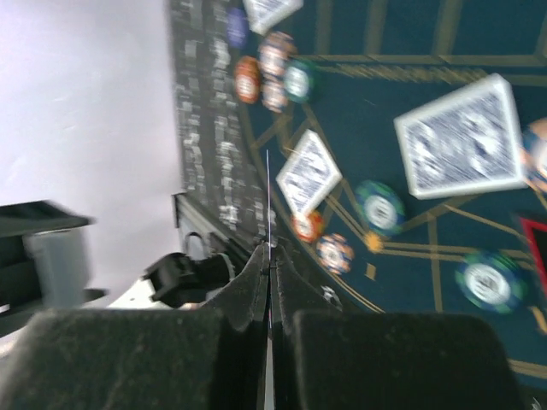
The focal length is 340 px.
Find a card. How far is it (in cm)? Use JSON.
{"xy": [460, 141], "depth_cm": 22.8}
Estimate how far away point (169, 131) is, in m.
0.790
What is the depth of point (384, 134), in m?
0.287
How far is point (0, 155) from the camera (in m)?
0.632
